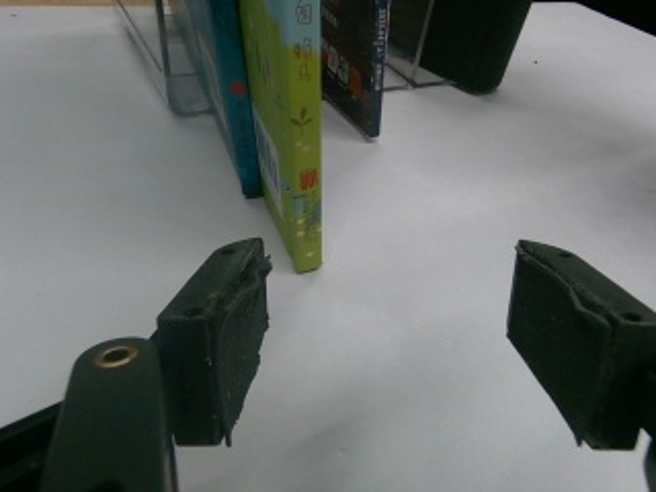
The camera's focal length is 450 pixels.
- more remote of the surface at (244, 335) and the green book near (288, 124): the green book near (288, 124)
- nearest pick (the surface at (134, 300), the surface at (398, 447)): the surface at (398, 447)
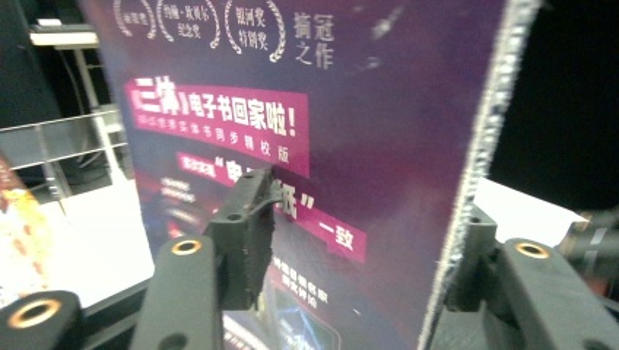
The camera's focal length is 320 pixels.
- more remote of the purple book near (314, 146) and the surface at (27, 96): the surface at (27, 96)
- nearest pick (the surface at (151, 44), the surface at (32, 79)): the surface at (151, 44)
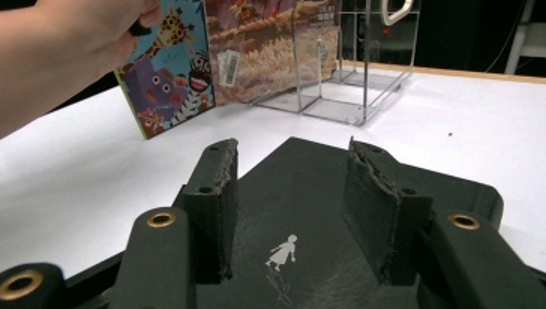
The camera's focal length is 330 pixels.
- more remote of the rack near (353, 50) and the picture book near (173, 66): the rack
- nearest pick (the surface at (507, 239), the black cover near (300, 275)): the black cover near (300, 275)
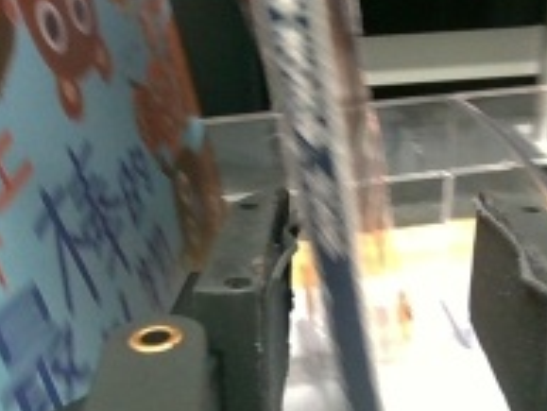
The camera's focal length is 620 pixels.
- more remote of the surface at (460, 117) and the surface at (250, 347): the surface at (460, 117)
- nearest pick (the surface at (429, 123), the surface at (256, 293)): the surface at (256, 293)
